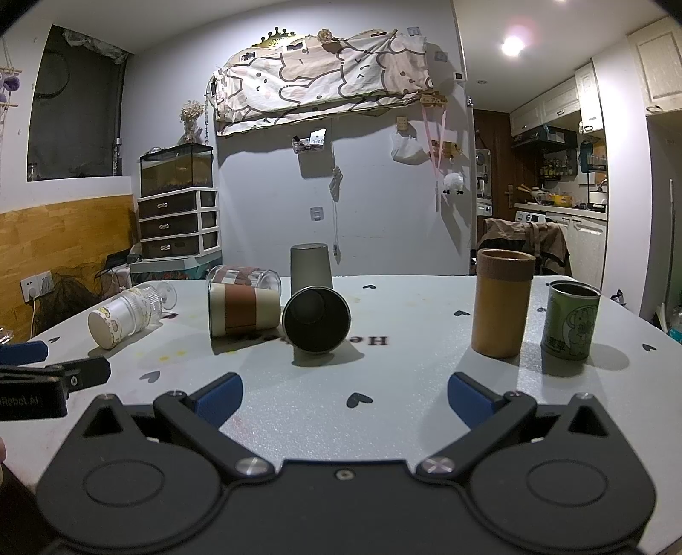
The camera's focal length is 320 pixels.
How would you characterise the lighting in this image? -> Indoor artificial lighting, moderately bright
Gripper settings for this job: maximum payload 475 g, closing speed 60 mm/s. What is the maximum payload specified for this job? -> 475 g
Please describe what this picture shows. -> A black robotic gripper with blue pads faces a white table holding several cups, some upright and some lying on their sides, in a home with a kitchen in the background.
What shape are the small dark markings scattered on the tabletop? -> The markings are heart-shaped.
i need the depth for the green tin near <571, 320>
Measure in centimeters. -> 29.3
